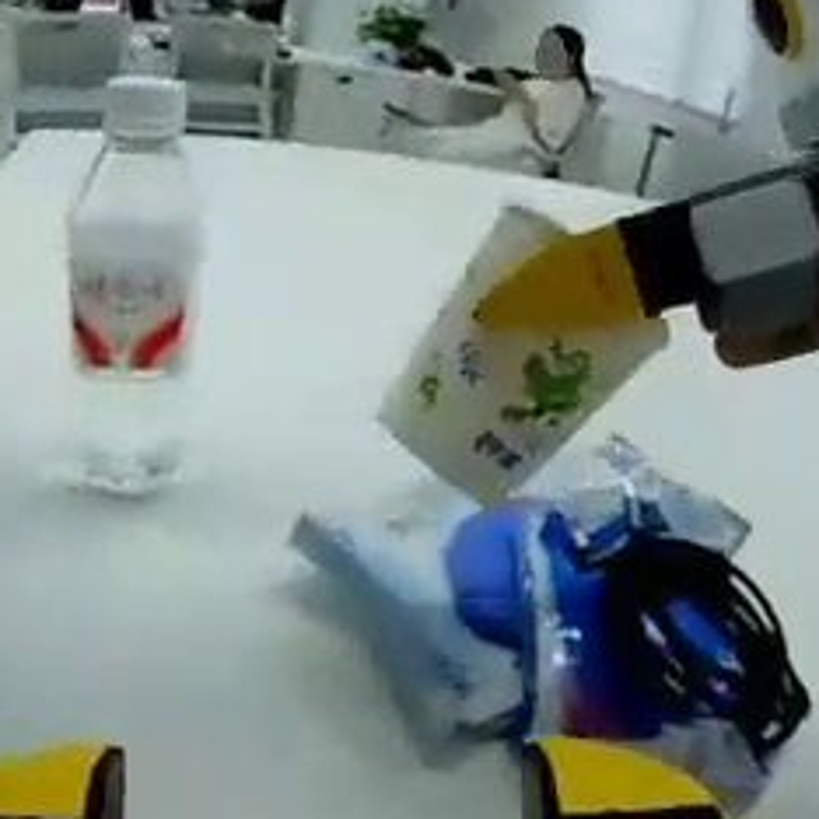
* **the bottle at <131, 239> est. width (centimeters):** 5
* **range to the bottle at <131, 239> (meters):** 0.27
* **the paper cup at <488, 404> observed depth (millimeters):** 214
